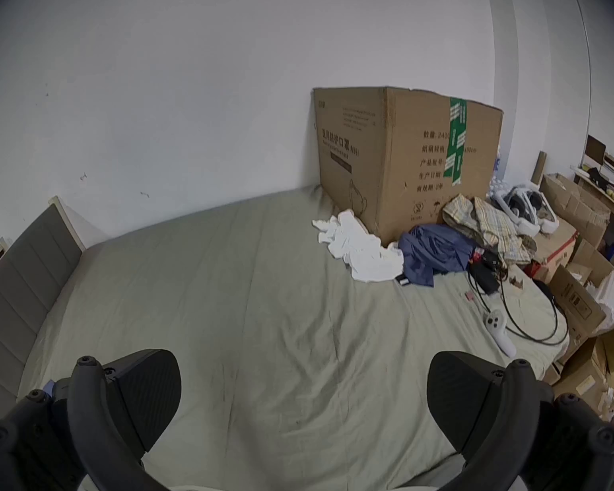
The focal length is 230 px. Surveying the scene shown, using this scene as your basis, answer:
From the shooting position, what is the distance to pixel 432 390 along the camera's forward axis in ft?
0.246

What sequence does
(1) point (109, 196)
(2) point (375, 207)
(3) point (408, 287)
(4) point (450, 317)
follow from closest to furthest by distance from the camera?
(4) point (450, 317)
(3) point (408, 287)
(2) point (375, 207)
(1) point (109, 196)

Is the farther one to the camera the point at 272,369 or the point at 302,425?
the point at 272,369

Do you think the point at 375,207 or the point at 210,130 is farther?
the point at 210,130

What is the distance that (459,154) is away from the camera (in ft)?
1.876

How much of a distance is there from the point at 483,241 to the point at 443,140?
334 millimetres

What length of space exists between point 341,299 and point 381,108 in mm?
500

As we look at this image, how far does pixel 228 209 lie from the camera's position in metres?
1.040

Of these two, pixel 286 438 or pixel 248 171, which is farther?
pixel 248 171

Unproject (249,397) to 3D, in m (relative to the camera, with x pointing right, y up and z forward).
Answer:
(-0.117, -0.312, 0.387)

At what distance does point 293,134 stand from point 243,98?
11.71 inches

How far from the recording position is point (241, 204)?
107.5 centimetres

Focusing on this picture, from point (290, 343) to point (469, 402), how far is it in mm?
479

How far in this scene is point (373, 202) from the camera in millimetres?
663

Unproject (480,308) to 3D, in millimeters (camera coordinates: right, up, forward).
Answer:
(482, -172, 494)

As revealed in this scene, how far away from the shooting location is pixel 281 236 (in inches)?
32.54

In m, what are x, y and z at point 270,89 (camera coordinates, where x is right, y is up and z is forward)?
(-0.161, 0.701, 0.854)

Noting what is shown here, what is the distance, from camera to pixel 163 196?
3.257 feet

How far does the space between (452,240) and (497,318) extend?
0.304 m

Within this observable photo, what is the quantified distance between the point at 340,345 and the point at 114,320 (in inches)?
27.96

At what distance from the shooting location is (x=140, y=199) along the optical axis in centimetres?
95.4

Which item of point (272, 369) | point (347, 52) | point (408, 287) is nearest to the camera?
point (272, 369)

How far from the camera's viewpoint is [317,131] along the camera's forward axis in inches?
40.48
